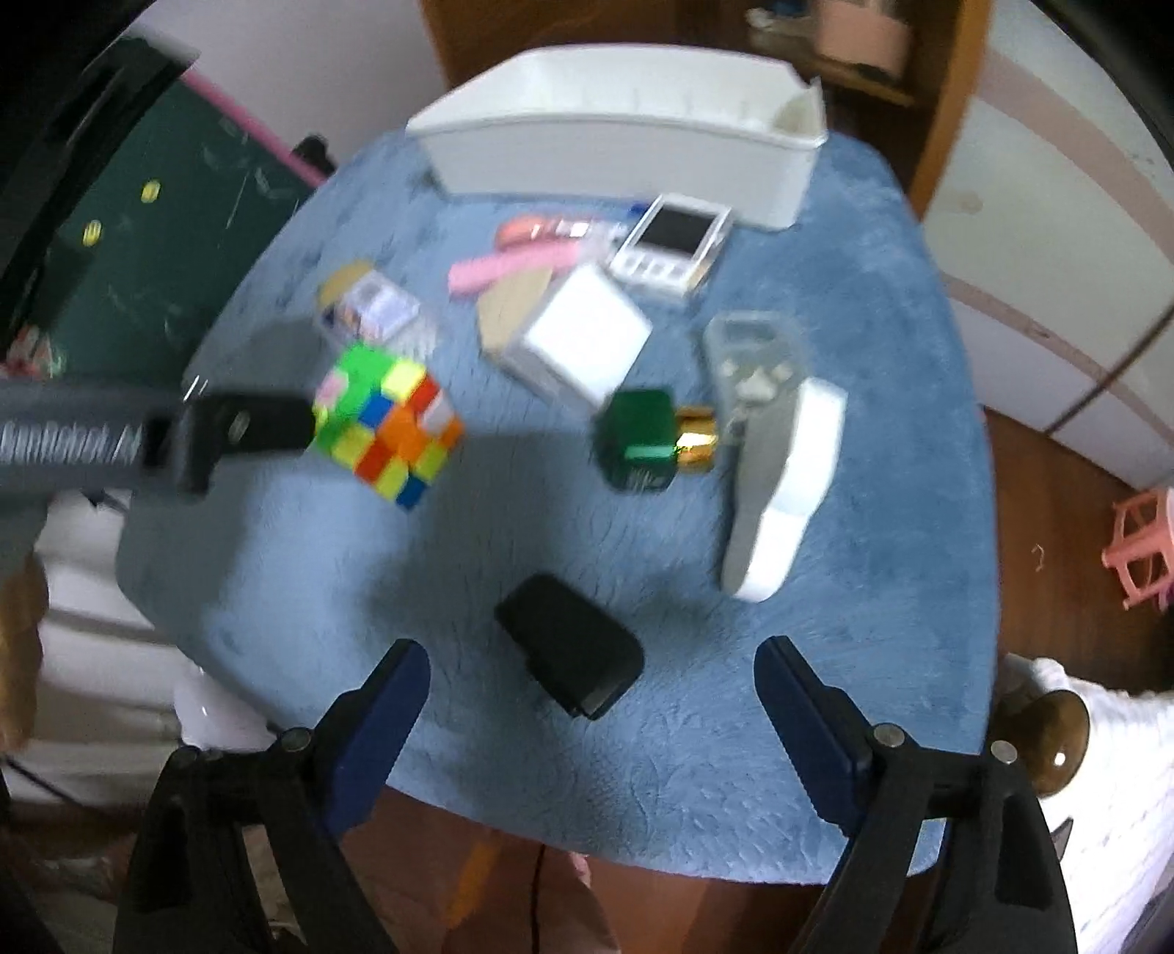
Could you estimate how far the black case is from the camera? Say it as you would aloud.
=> Six inches
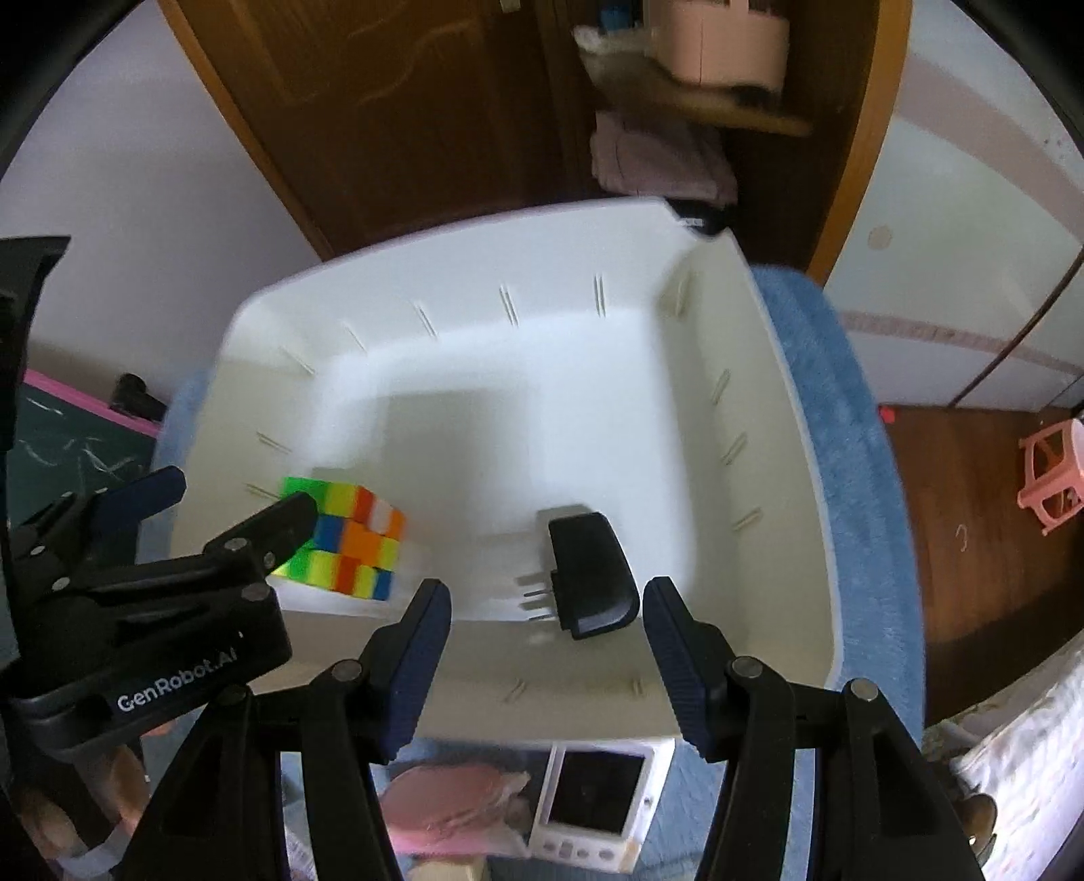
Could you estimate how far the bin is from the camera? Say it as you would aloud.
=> Six inches
